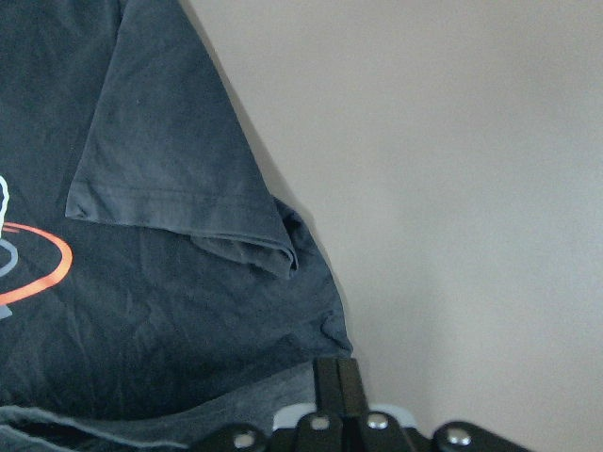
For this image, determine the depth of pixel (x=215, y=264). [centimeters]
30.9 centimetres
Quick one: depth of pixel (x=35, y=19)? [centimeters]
35.6 centimetres
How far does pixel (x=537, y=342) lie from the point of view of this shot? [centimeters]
27.3 centimetres
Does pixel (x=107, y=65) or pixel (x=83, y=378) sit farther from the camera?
pixel (x=107, y=65)
